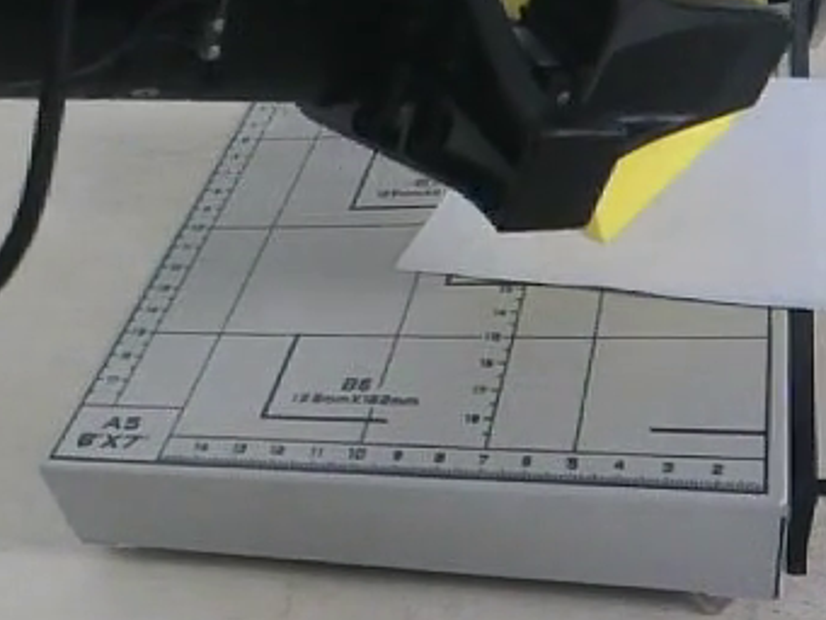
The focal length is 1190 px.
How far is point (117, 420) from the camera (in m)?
0.309
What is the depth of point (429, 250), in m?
0.333
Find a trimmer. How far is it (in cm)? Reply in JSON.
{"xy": [415, 422], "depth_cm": 28.5}
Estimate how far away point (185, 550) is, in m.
0.323
